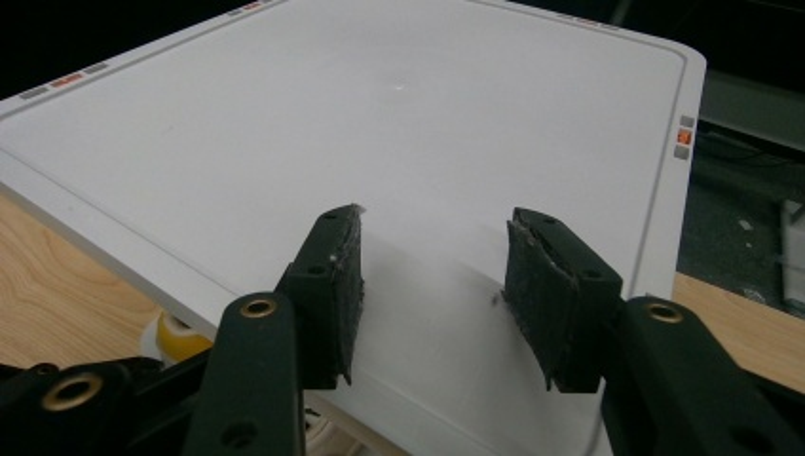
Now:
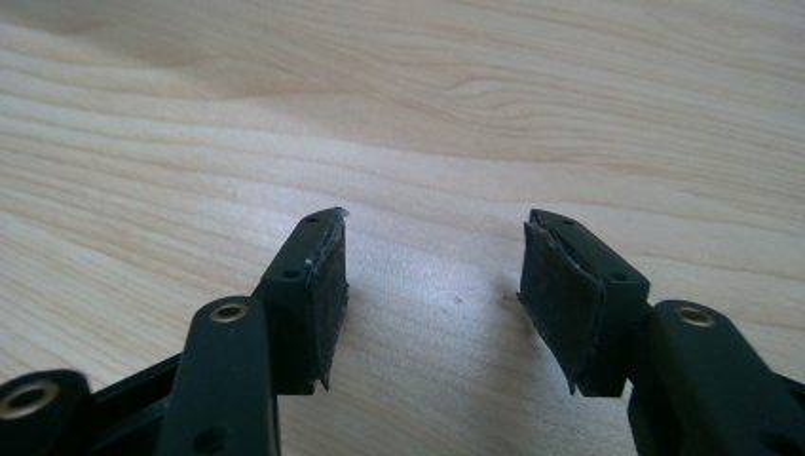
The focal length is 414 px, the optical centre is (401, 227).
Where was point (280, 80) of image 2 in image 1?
out of view
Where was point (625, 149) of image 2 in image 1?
out of view
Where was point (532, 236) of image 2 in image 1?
on the gripper
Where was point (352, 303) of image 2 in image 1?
moved
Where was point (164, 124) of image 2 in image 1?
out of view
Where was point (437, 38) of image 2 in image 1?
out of view
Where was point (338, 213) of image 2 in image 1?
on the gripper
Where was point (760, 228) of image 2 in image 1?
out of view
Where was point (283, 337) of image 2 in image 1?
on the gripper
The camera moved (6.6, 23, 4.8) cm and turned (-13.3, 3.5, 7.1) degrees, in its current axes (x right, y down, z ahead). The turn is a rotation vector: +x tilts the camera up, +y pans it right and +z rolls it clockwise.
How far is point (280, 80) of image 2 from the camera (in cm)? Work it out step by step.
Same point in image 1: out of view, so can't triangulate
Estimated depth ≈ 15.2 cm
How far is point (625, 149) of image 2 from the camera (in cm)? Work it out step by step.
Same point in image 1: out of view, so can't triangulate
Estimated depth ≈ 13.9 cm
